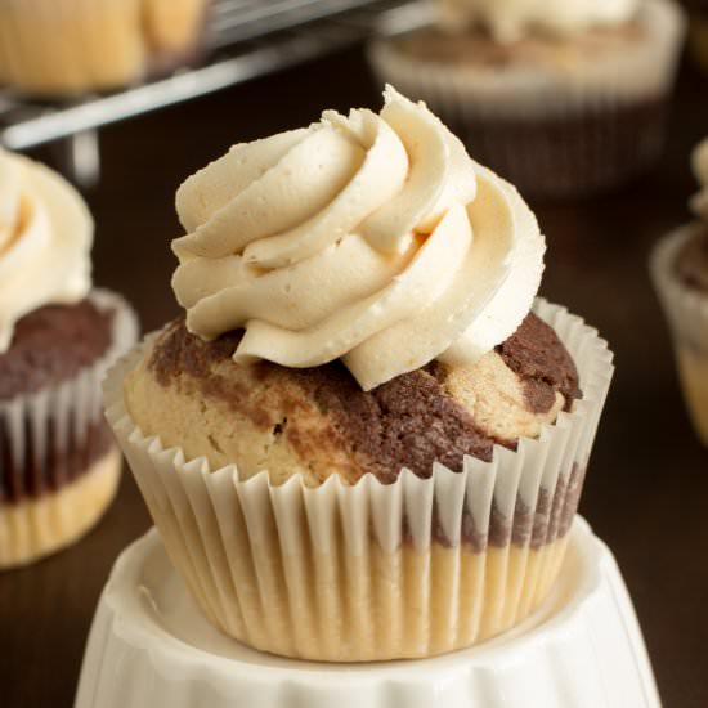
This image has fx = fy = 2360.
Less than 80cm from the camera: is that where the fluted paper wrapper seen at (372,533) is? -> yep
